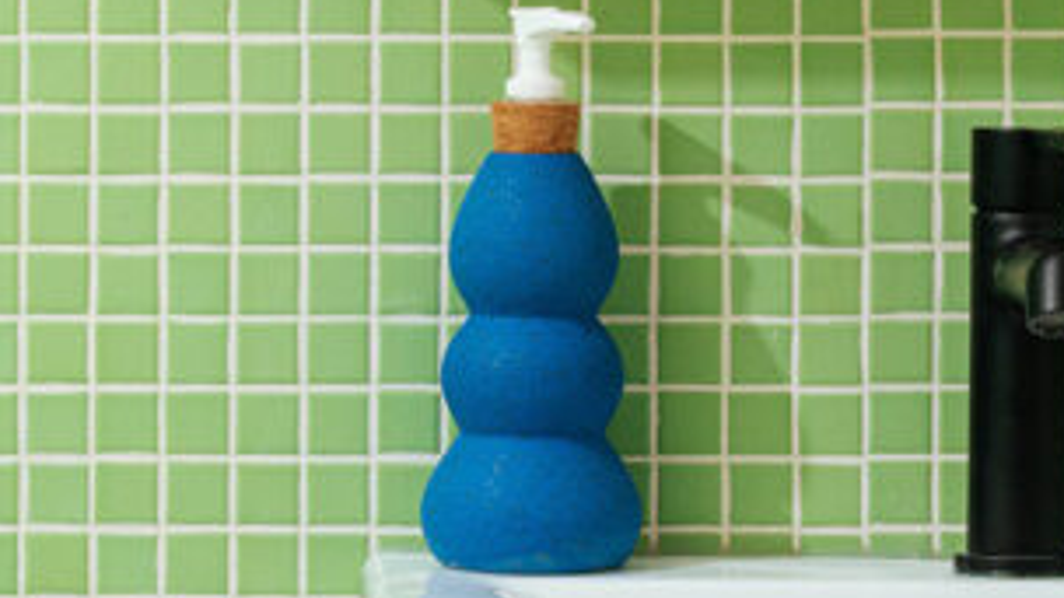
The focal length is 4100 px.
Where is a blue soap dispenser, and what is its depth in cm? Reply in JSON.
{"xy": [530, 344], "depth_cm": 145.0}
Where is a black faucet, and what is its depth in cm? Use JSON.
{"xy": [1027, 351], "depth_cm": 144.7}
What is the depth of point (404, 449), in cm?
151.3
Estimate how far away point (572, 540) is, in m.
1.45
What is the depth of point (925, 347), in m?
1.51
